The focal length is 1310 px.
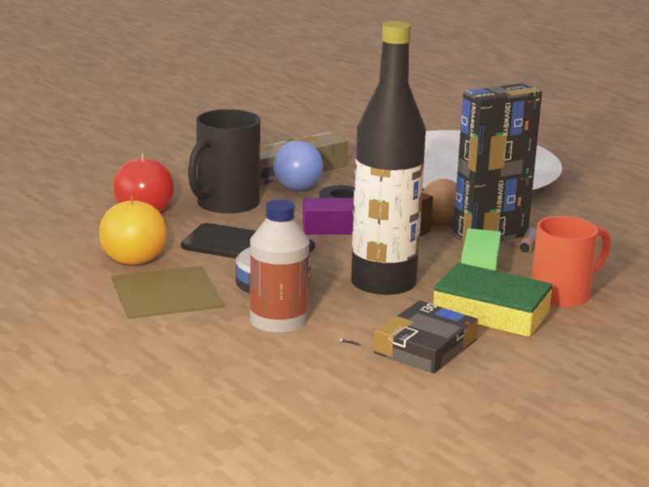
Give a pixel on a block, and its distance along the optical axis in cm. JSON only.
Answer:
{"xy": [481, 248], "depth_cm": 151.8}

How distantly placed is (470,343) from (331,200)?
1.146ft

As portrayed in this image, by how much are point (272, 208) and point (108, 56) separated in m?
1.081

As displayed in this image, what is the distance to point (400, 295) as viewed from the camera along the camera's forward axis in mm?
1483

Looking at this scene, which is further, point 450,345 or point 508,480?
point 450,345

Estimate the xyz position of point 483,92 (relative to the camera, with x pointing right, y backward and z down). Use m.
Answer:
(0.190, -1.564, -0.180)

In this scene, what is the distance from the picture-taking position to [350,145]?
76.49 inches

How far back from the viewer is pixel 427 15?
2.691 m

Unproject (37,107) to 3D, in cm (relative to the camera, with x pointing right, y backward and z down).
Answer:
(-45.1, -206.6, -21.4)

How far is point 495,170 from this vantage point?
5.199 feet

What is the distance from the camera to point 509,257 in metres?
1.588

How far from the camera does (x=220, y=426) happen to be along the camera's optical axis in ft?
3.997

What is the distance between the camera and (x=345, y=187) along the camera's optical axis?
5.693 feet

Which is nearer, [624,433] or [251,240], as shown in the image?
[624,433]

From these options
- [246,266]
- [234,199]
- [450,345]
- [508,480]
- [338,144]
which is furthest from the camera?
[338,144]

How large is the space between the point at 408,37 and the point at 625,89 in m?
0.951

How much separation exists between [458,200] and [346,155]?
28.4 cm

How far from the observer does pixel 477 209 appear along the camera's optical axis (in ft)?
5.232
